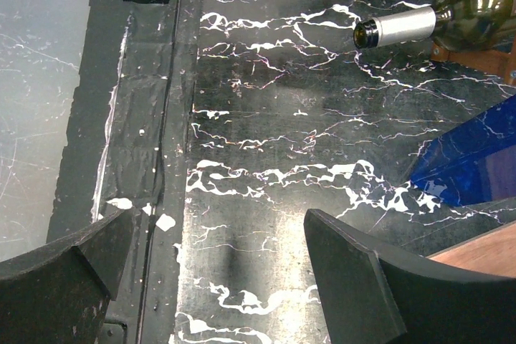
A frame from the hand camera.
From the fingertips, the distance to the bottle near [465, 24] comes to 32.0 cm.
